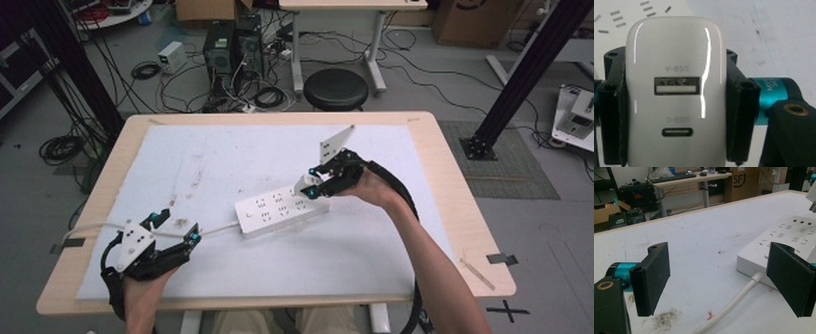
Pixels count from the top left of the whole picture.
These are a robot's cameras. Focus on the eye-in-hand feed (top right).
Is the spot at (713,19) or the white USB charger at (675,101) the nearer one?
the white USB charger at (675,101)
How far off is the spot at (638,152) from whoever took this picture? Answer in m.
about 0.089 metres
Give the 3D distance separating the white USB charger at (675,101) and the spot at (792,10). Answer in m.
about 0.222 metres
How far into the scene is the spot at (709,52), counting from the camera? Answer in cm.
about 9.2 centimetres
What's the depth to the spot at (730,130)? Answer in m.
about 0.093 metres
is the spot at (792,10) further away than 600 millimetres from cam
no
